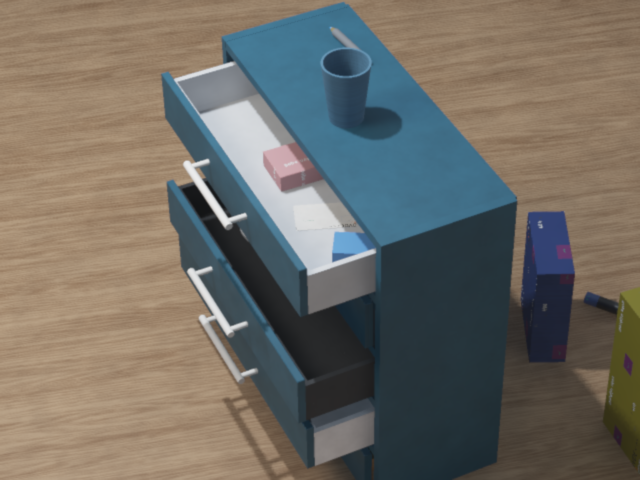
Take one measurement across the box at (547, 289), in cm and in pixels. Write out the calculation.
Physical size ≈ 24.9 cm
Endpoints: (541, 362), (554, 211)
Apparent size = √((554 − 541)² + (362 − 211)²) = 152 px
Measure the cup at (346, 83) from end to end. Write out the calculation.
Physical size ≈ 11.1 cm
Endpoints: (346, 48), (346, 127)
Apparent size = 127 − 48 = 79 px
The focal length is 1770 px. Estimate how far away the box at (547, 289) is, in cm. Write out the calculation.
Depth = focal length × physical size / apparent size = 1770 × 24.9 / 152 = 290.0 cm
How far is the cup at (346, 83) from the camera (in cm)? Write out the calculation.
Depth = focal length × physical size / apparent size = 1770 × 11.1 / 79 = 248.7 cm
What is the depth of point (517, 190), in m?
3.233
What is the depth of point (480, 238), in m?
2.407
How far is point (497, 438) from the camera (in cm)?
271.0
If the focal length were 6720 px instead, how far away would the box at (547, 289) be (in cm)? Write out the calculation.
Depth = focal length × physical size / apparent size = 6720 × 24.9 / 152 = 1100.8 cm
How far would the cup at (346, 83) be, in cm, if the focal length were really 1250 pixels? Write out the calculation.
Depth = focal length × physical size / apparent size = 1250 × 11.1 / 79 = 175.6 cm
